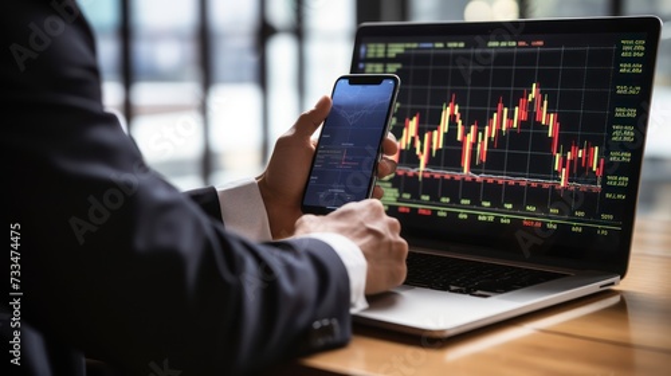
the laptop at [510, 161] how wide
In feet, please. Digits only.
1.1
Tell me the distance between the laptop keyboard at [471, 275] and the smartphone at [350, 141]. In feet, please. Digits only.
0.6
Judging by the image, how wide do you think the smartphone at [350, 141] is, in feet? Digits only.
0.2
